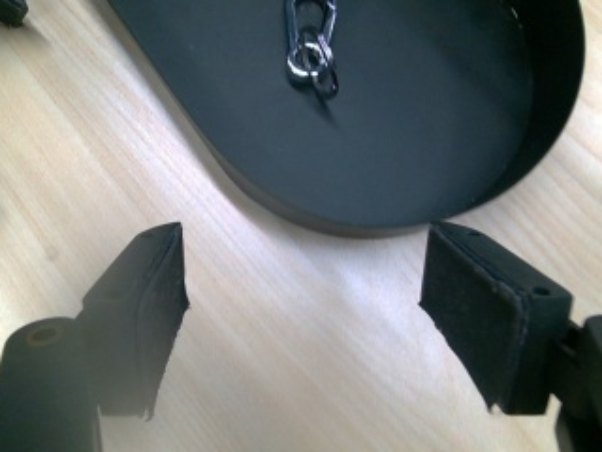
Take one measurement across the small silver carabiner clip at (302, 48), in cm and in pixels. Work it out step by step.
Physical size ≈ 1.8 cm
Opposite edges: (288, 48), (330, 48)
Size in pixels = 330 - 288 = 42 px
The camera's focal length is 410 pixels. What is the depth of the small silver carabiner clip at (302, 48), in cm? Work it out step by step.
Distance from the camera = focal length × physical size / size in pixels = 410 × 1.8 / 42 = 17.6 cm
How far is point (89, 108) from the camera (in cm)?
18.1
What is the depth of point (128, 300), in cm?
6.9
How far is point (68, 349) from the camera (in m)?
0.061
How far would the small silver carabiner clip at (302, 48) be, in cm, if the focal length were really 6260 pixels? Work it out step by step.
Distance from the camera = focal length × physical size / size in pixels = 6260 × 1.8 / 42 = 268.3 cm
